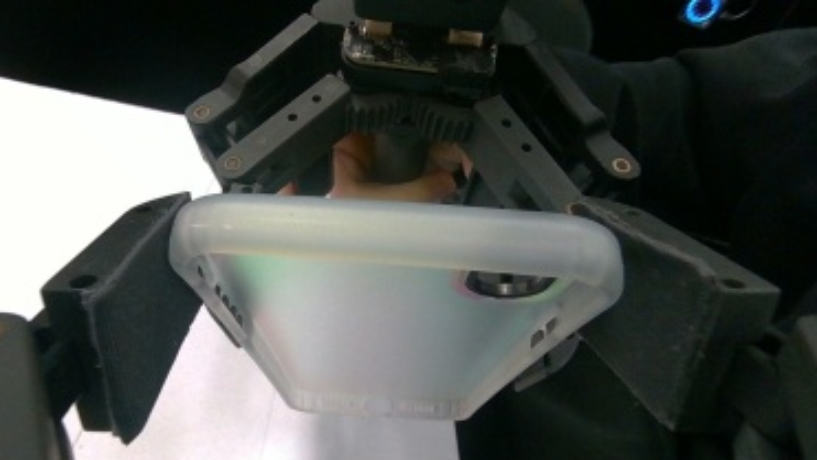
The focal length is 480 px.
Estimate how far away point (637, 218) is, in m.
0.090
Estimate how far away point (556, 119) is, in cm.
15.1
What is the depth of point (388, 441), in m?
0.273
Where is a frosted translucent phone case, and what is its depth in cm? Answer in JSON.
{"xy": [329, 278], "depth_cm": 9.2}
